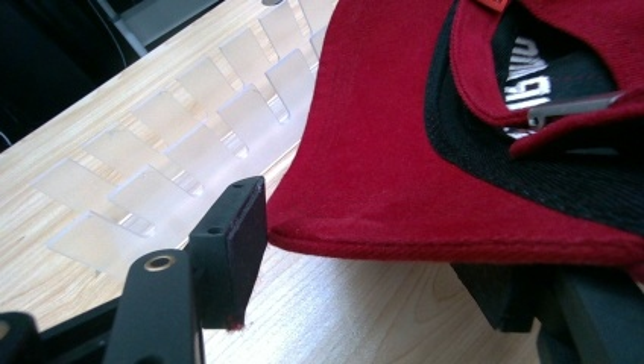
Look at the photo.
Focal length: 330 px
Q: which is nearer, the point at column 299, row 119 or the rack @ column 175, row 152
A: the rack @ column 175, row 152
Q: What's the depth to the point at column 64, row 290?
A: 0.24 metres
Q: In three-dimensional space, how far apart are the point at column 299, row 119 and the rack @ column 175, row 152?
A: 0.09 metres
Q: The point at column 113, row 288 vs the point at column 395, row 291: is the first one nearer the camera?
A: nope
